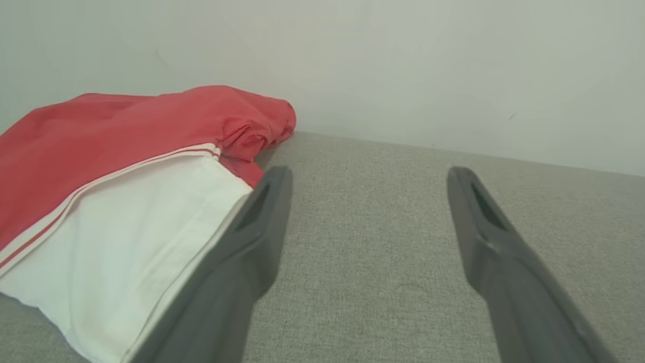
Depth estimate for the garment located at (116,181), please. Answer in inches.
11.0
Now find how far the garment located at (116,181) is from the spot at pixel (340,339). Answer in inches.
7.2
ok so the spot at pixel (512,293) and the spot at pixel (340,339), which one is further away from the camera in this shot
spot at pixel (340,339)
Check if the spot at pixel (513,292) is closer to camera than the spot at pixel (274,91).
yep
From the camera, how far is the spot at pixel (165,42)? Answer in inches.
24.5
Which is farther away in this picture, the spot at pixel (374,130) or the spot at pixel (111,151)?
spot at pixel (374,130)
